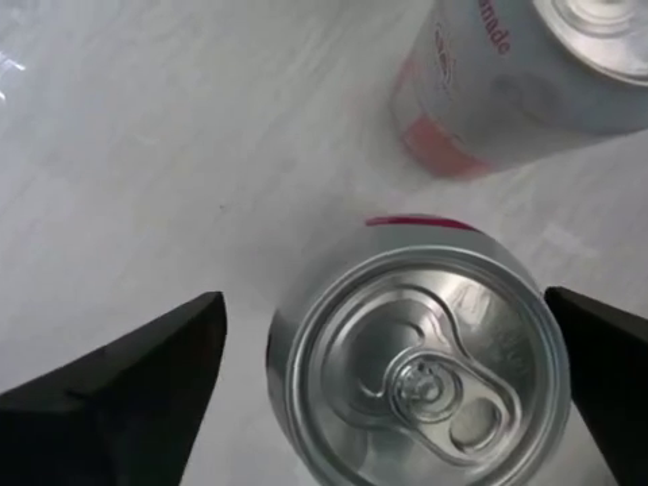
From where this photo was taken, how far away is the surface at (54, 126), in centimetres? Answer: 21.0 centimetres.
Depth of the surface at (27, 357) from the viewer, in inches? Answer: 8.4 inches.
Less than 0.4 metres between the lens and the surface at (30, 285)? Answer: Yes.
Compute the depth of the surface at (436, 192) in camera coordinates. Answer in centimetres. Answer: 21.1 centimetres.
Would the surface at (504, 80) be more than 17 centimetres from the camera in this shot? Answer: No.
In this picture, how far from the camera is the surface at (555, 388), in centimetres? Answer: 9.0 centimetres.
